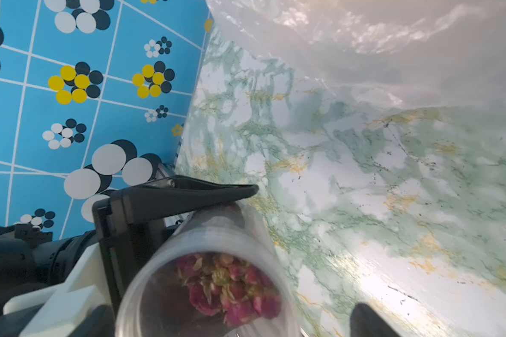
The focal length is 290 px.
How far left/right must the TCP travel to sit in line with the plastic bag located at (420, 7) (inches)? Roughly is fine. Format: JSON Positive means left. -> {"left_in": -2}
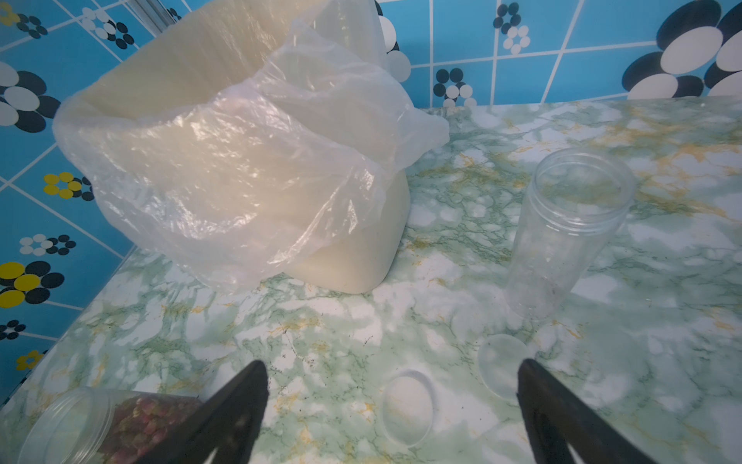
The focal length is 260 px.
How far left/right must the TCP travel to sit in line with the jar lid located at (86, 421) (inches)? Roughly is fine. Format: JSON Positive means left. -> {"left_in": 10}
